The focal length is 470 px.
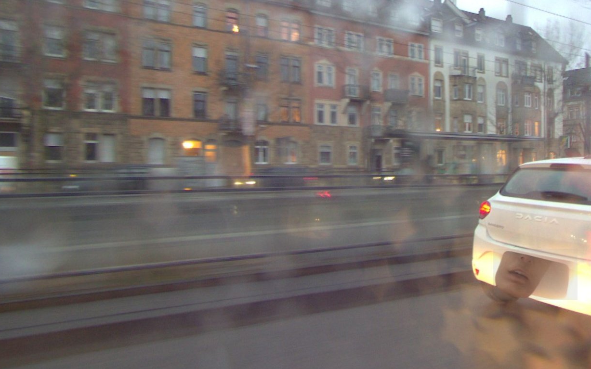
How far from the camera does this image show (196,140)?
43.1 meters

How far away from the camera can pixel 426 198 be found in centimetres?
629

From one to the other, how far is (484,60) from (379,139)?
61.0 ft

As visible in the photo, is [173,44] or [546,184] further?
[173,44]

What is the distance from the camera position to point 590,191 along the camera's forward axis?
10.9 feet

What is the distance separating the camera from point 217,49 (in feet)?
126

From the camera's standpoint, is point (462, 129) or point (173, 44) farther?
point (462, 129)

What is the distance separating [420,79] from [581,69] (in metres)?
23.8

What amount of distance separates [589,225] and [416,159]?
18.1 meters

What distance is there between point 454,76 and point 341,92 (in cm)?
1503

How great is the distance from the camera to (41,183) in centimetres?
1501

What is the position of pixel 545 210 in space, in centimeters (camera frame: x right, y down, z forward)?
(179, 18, 332)

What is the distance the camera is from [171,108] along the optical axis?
36.7 m

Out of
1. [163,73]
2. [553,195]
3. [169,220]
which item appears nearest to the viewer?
[553,195]

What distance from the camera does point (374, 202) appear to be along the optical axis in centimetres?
1586

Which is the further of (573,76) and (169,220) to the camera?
(573,76)

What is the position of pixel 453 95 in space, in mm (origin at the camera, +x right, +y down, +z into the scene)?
(17554, -9534, 51158)

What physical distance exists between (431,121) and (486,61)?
11.6m

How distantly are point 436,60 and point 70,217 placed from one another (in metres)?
51.6

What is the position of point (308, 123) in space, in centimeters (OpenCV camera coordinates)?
(123, -537, 4285)

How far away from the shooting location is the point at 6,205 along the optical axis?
12.0 m

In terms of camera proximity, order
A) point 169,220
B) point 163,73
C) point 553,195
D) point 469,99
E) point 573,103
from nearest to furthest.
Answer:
point 553,195 < point 169,220 < point 163,73 < point 469,99 < point 573,103

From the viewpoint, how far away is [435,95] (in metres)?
50.5
